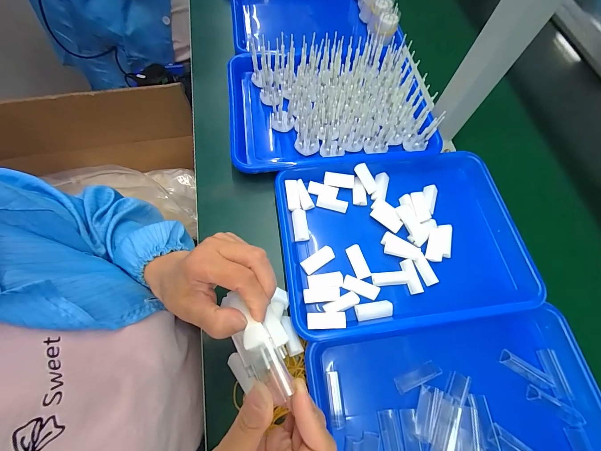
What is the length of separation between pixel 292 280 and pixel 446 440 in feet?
0.800

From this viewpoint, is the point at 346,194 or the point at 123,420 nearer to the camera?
the point at 123,420

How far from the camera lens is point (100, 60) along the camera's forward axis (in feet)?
3.032

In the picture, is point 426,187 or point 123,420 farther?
point 426,187

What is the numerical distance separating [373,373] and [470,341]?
0.444 feet

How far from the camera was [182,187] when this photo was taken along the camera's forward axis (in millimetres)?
703

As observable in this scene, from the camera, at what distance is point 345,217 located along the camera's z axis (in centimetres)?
41.8

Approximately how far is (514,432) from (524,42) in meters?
0.453

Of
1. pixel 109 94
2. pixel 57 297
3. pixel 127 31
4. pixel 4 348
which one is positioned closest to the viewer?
pixel 4 348

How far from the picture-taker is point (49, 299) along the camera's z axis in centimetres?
20.5

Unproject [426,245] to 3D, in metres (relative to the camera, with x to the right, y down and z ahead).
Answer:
(0.179, 0.028, 0.398)

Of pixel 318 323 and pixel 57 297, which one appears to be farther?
pixel 318 323

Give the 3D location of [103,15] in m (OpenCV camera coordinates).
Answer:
(-0.562, -0.599, 0.798)

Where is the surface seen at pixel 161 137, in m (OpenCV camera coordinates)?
(-0.357, -0.225, 0.720)

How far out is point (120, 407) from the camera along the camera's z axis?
225 mm

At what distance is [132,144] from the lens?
71.8 centimetres

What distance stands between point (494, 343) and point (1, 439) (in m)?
0.468

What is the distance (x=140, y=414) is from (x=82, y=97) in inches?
23.83

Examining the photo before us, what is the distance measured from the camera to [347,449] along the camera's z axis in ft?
1.005

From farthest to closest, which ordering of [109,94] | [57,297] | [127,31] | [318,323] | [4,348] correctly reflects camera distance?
[127,31] → [109,94] → [318,323] → [57,297] → [4,348]

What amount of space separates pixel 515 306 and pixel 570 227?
34.0cm

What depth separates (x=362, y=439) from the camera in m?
0.312

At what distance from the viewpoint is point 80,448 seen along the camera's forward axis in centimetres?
19.7
